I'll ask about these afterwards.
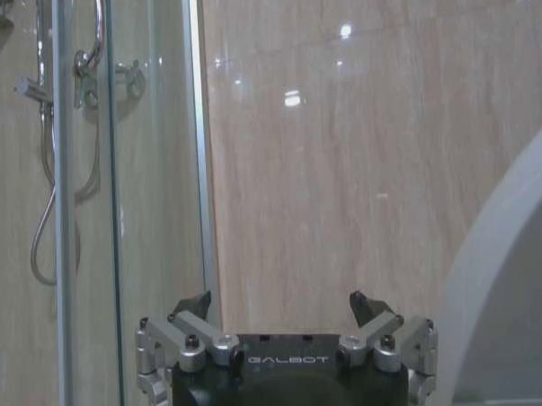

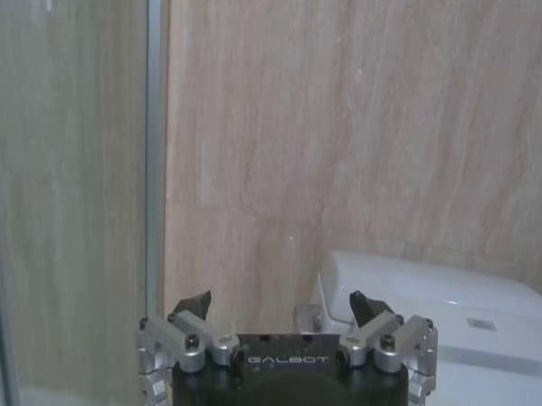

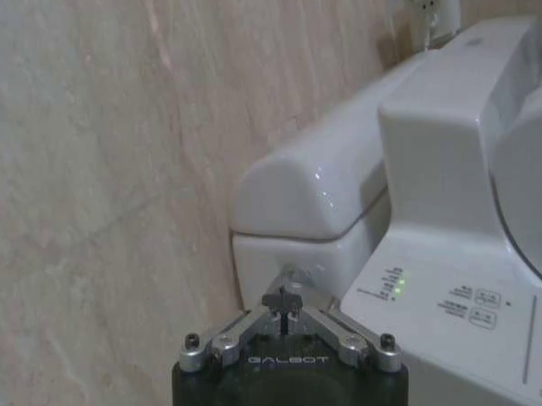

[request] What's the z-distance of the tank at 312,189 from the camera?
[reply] Roughly 30.4 cm.
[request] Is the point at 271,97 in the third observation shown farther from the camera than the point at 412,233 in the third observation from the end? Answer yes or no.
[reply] No.
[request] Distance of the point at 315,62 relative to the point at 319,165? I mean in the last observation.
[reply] Roughly 35.8 cm.
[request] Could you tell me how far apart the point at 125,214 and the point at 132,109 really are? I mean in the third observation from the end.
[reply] Roughly 14.9 cm.
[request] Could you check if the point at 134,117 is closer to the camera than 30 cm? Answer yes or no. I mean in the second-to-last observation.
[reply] No.
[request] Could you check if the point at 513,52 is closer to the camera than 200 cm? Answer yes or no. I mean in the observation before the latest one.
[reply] Yes.
